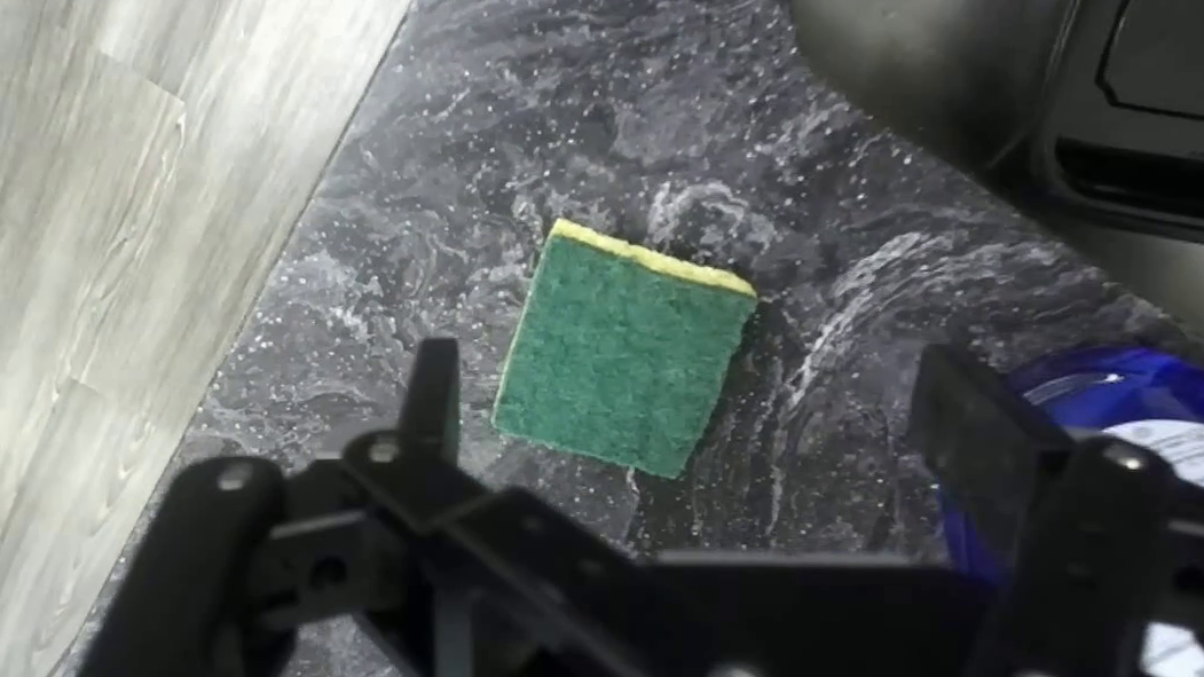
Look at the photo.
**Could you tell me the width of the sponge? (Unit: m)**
About 0.072 m, judging by the image.

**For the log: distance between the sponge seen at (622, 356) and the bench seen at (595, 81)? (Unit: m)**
approx 0.091 m

